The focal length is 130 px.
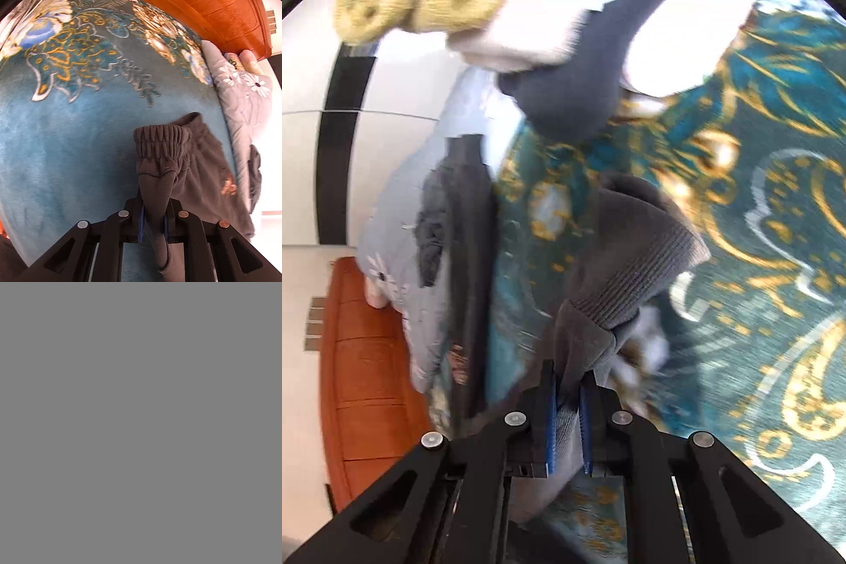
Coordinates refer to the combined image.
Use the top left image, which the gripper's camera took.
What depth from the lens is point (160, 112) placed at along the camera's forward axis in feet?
0.75

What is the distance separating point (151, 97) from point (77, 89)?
0.12 meters

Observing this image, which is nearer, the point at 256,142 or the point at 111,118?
the point at 111,118

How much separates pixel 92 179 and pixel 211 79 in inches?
22.27

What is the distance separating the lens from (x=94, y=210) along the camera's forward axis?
131 millimetres

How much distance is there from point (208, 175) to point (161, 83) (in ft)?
0.71

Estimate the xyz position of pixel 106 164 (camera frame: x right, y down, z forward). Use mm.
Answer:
(-41, 27, 154)

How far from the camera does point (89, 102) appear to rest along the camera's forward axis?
0.506 feet

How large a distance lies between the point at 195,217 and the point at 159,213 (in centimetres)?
2.4

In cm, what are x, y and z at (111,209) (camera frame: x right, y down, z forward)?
(-3.7, 8.1, 14.3)

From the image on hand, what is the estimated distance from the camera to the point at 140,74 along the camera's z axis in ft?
0.72

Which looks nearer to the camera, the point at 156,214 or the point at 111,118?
the point at 156,214

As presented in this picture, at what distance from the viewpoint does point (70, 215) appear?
0.11 meters

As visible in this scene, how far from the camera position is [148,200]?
3.25 inches

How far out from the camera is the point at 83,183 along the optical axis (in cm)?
13.2

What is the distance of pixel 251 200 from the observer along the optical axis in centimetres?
45.6

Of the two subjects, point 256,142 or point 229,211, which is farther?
point 256,142
